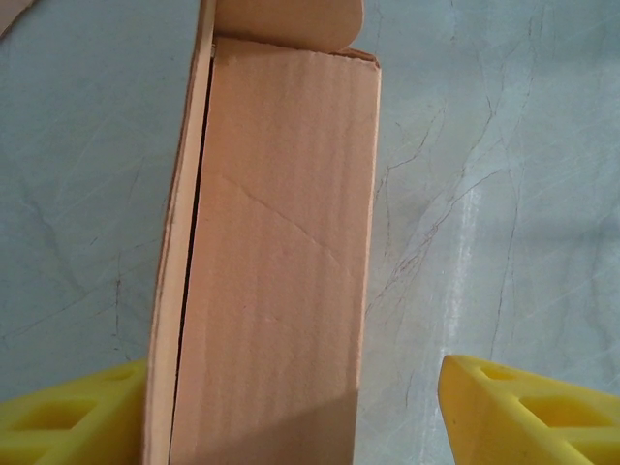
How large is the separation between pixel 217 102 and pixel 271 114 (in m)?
0.01

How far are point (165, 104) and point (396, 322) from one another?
0.16m

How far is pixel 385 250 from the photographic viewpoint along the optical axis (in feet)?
0.62

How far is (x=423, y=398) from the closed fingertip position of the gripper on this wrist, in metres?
0.12

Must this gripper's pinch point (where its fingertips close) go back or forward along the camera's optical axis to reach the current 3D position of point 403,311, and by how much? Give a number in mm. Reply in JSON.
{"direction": "forward", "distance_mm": 94}

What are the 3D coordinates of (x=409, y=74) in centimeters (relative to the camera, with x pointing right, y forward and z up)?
(5.4, 19.6, 8.3)

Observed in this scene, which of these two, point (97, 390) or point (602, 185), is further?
point (602, 185)

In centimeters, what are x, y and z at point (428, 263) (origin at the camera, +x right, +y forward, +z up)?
(6.2, 18.9, -1.5)

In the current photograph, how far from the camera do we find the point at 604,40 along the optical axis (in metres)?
0.20

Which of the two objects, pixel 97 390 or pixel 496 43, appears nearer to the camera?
pixel 97 390

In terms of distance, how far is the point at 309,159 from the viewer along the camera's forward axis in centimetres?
8.4

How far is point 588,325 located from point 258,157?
199 mm

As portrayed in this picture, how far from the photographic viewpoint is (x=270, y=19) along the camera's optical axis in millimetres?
80

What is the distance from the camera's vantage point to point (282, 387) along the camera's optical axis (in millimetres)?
78

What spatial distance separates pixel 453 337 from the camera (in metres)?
0.19

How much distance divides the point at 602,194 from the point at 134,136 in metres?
0.24

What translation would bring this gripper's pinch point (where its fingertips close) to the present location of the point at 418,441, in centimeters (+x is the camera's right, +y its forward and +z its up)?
(5.5, 9.0, -6.5)

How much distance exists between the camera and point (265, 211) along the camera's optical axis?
81 mm

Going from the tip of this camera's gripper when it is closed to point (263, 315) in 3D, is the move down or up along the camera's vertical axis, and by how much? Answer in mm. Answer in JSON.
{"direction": "up", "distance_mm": 18}

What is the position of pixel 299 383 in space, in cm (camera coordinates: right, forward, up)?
(-0.1, 7.8, -3.1)

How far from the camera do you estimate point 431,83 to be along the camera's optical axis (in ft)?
0.64

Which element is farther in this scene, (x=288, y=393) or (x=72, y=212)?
(x=72, y=212)

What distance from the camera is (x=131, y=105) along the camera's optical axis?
7.38 inches

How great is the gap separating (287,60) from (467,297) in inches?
5.95

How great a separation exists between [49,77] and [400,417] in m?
0.24
